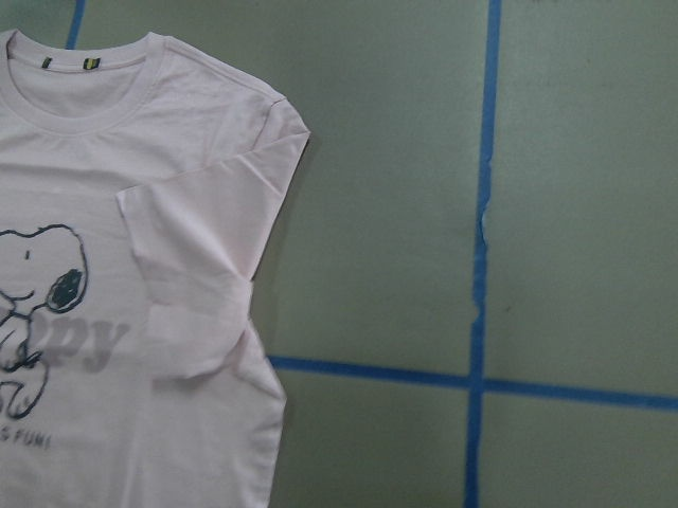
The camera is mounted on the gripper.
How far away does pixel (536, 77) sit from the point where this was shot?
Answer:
About 401 millimeters
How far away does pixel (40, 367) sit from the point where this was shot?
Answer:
About 411 millimeters
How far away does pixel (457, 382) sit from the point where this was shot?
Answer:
About 360 millimeters
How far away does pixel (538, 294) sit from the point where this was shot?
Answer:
About 365 millimeters
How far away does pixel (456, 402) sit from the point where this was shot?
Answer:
About 357 millimeters
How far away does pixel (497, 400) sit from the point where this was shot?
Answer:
About 353 millimeters
